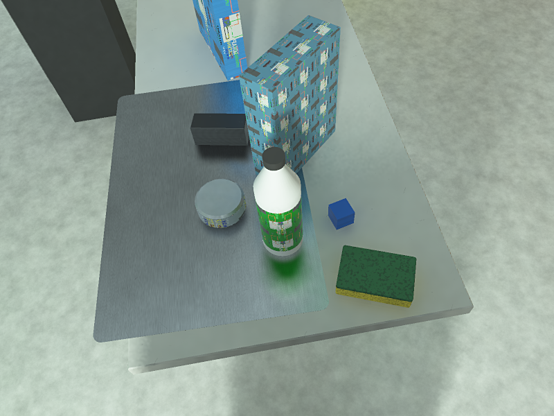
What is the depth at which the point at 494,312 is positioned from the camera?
161.7cm

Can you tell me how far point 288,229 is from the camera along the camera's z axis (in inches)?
26.88

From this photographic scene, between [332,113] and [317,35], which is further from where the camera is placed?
[332,113]

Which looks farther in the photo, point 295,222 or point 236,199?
point 236,199

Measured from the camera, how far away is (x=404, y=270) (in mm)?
687

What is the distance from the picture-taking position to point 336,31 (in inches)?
27.67

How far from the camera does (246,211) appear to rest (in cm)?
80.1

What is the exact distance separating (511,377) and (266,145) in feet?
4.13

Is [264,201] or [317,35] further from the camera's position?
[317,35]

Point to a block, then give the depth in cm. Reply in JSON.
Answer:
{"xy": [341, 213], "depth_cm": 74.7}

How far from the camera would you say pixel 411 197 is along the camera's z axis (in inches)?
31.29

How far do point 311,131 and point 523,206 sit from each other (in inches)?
55.44

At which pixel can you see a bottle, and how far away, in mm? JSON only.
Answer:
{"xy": [279, 204], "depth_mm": 626}

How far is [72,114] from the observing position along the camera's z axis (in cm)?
226.4

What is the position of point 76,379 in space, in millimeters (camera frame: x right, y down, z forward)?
(-692, 591, 1585)

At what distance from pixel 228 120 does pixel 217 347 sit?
0.42m

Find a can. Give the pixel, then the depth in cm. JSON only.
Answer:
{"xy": [220, 203], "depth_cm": 77.2}

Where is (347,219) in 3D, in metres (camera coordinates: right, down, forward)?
(0.116, 0.019, 0.755)

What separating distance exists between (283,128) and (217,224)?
0.644 feet

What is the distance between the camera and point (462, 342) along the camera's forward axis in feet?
5.14
